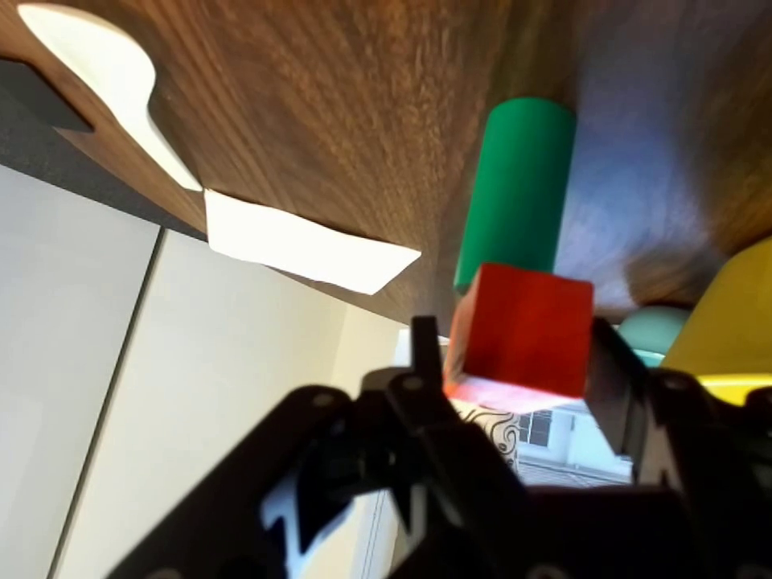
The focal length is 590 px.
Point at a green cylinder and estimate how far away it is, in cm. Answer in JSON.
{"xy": [511, 232], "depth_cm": 17.0}
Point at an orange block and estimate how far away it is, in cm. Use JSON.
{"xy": [522, 318], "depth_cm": 14.6}
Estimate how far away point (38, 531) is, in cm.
134.4
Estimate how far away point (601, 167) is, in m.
0.213
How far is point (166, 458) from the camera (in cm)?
147.1
